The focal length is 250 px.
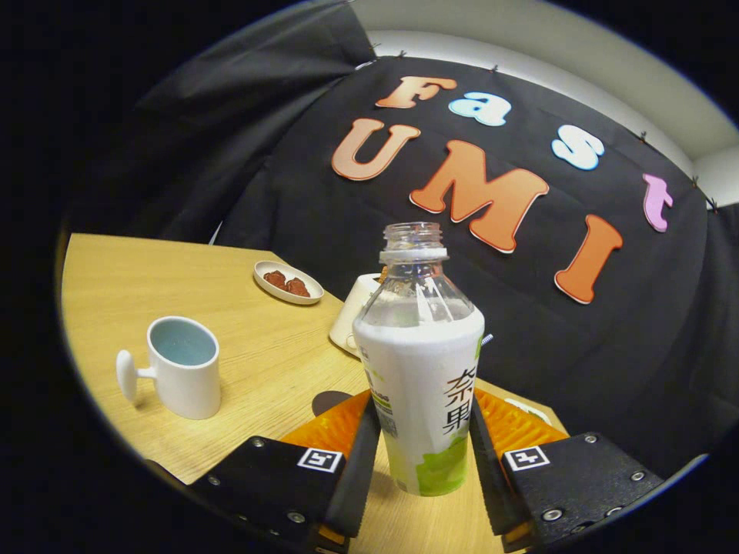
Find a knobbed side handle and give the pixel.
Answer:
[128,377]

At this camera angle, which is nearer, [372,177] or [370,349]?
[370,349]

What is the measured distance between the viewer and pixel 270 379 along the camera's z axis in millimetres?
273

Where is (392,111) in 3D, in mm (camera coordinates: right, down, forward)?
(39, -698, 733)

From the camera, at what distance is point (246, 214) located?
3.097ft

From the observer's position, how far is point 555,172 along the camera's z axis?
0.529m

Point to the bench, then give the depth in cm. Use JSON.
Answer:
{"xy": [264, 361], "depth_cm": 30.2}

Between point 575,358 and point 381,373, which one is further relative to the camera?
point 575,358

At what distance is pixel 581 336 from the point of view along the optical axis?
1.629 ft

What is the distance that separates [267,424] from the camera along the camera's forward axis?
0.676 ft

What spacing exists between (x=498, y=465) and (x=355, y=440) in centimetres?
6.0

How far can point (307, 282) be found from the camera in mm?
659

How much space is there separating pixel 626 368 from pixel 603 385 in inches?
4.20

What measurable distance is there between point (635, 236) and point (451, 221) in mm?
606

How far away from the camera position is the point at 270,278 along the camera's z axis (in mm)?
580

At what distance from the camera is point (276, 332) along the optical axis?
0.391 metres

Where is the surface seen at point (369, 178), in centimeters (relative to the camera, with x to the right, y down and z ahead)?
(-1.5, -35.4, 73.9)

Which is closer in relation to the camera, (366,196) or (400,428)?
(400,428)

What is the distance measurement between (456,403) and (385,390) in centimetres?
3.3
